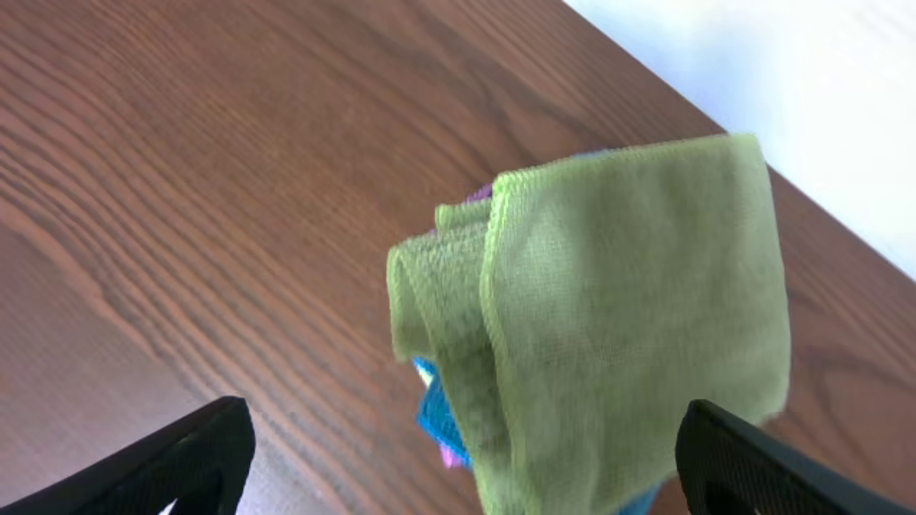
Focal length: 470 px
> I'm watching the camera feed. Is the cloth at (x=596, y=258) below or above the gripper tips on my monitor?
above
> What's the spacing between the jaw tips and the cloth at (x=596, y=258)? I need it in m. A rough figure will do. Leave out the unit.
0.08
